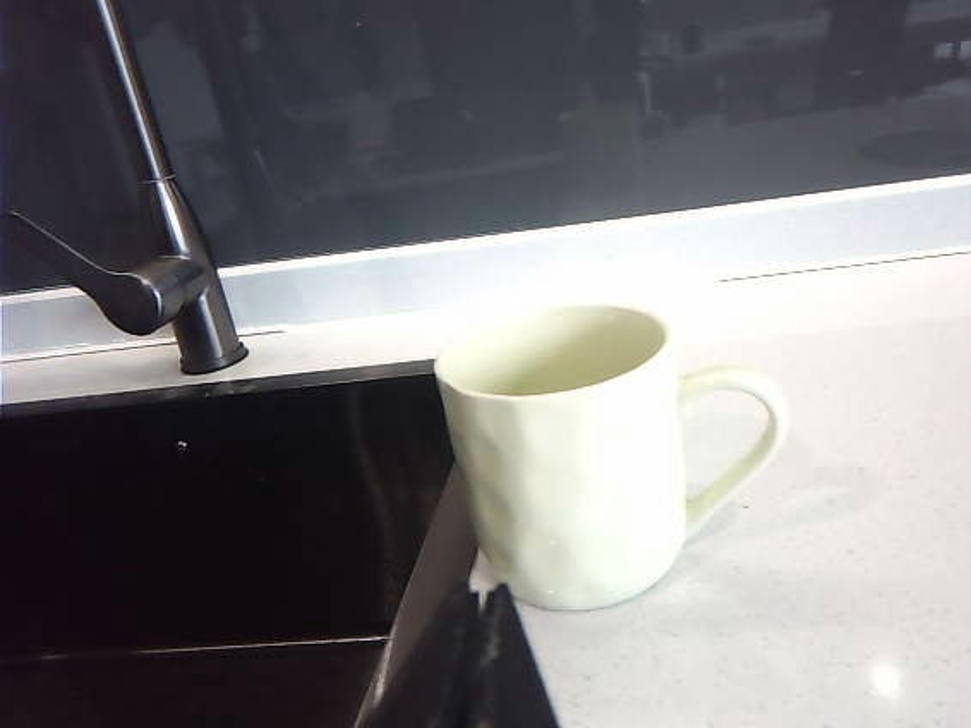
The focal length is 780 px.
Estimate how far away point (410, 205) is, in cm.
62.5
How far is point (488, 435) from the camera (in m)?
0.261
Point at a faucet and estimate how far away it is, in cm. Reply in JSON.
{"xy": [174, 289], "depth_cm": 53.1}
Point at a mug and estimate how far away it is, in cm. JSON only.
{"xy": [561, 397], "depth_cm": 24.8}
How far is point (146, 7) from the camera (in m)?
0.582
